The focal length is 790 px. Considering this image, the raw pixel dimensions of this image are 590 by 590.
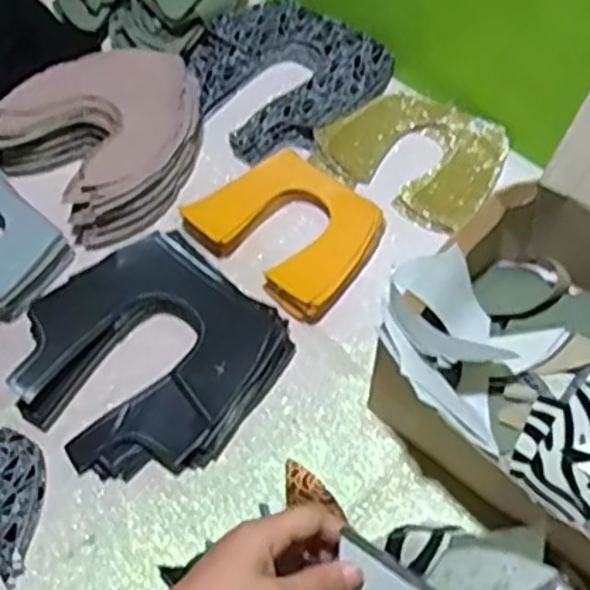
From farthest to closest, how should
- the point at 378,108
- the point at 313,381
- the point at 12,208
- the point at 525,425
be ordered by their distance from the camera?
the point at 378,108, the point at 12,208, the point at 313,381, the point at 525,425

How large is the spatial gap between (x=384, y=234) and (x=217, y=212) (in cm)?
15.0

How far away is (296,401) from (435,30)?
0.38m

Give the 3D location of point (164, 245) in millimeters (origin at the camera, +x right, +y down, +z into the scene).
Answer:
(-109, -41, 657)

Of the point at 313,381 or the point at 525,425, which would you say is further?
the point at 313,381

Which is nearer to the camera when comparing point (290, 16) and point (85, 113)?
point (85, 113)

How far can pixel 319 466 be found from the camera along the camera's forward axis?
588 millimetres

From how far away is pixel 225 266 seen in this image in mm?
688

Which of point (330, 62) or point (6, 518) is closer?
point (6, 518)

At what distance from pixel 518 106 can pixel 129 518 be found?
495 millimetres

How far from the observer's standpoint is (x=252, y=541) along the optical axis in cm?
40.3

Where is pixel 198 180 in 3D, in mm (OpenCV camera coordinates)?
(-97, -114, 795)

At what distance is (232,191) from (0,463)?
308 mm

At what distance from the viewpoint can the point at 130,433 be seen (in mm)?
587

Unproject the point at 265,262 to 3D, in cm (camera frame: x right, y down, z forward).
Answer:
(-2.6, -2.7, 67.5)

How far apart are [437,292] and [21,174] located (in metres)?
0.43

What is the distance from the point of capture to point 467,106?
769 mm

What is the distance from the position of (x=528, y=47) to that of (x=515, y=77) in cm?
2.8

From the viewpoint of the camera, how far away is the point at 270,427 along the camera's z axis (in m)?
0.60

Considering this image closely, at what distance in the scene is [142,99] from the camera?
0.73 metres

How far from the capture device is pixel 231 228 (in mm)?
705

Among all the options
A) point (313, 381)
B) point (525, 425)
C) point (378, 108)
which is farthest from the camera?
point (378, 108)

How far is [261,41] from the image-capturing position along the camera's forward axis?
0.82m
